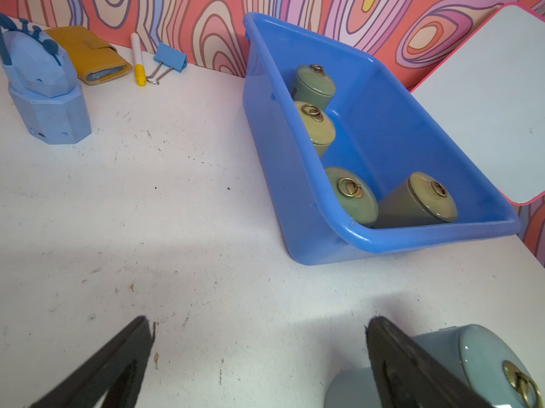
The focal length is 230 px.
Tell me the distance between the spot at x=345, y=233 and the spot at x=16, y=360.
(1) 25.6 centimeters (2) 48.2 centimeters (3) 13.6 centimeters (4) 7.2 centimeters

1

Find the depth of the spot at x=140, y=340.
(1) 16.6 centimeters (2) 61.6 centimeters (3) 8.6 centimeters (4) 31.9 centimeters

3

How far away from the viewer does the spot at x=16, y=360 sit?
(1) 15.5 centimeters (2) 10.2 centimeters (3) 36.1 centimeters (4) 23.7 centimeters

1

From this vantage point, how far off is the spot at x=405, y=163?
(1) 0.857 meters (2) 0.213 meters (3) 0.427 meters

3

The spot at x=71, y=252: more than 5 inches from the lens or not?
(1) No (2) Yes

2

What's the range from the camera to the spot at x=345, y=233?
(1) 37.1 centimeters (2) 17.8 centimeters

2

